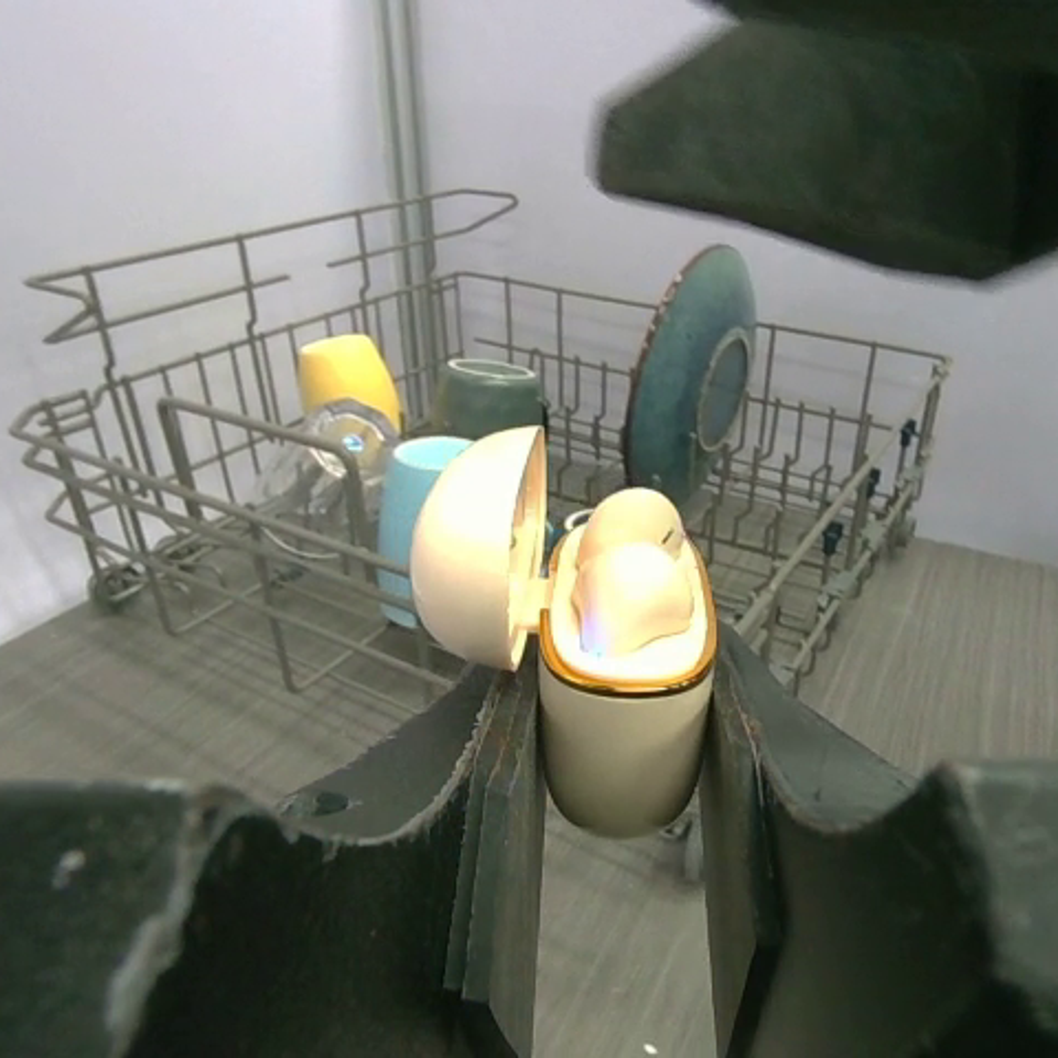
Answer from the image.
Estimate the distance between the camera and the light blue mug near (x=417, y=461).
51.3 cm

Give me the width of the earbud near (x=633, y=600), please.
1.5 cm

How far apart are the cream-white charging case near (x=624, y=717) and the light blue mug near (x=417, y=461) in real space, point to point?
43.5 cm

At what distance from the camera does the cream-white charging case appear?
10.3 cm

